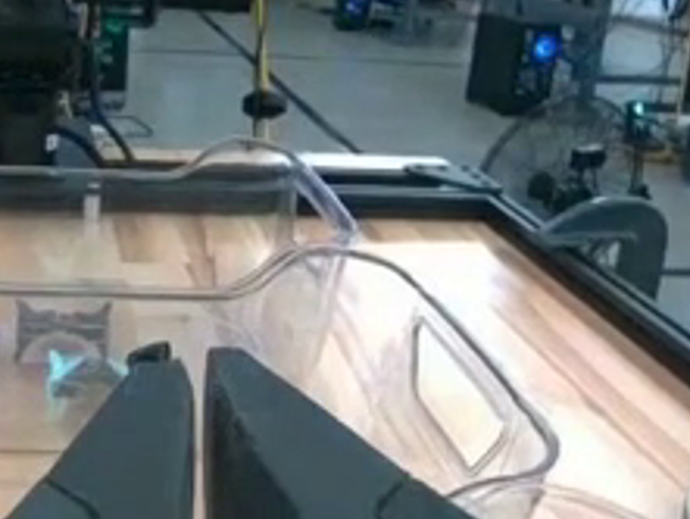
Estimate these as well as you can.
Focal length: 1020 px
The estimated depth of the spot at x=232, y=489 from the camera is 0.088 m.
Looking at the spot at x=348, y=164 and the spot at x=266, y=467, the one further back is the spot at x=348, y=164.
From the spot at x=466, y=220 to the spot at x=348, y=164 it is 0.116 m.
